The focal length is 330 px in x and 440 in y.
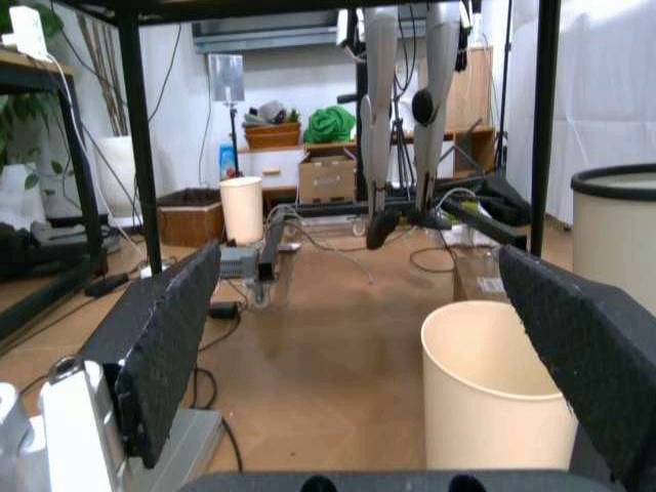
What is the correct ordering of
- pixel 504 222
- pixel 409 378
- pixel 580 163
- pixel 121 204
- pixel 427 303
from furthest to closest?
pixel 121 204 → pixel 504 222 → pixel 580 163 → pixel 427 303 → pixel 409 378

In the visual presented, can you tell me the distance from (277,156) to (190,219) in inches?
26.60

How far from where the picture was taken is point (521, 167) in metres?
1.959

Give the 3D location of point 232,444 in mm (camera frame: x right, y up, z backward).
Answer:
(-208, -323, -719)

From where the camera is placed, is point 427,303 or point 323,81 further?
point 323,81

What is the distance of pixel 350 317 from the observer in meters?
1.158

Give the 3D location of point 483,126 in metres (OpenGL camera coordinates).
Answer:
(1.073, 0.622, -2.283)

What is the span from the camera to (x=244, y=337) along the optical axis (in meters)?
1.091

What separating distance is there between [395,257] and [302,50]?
1471mm

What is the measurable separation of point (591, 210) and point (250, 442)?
2.278 ft

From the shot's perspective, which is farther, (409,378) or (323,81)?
(323,81)

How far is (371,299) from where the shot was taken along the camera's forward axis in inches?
49.47

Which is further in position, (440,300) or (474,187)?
(474,187)

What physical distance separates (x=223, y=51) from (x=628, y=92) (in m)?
2.249

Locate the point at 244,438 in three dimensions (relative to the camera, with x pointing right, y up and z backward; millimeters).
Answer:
(-185, -319, -735)

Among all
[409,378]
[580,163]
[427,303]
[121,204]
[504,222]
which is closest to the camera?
[409,378]

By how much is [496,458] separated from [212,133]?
8.290 feet

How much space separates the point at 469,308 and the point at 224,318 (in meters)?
0.887

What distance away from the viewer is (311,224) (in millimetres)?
1960

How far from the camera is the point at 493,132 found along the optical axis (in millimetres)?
2293

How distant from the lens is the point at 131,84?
0.875 m

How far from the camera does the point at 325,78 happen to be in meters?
2.471

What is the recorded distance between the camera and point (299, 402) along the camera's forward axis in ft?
2.707
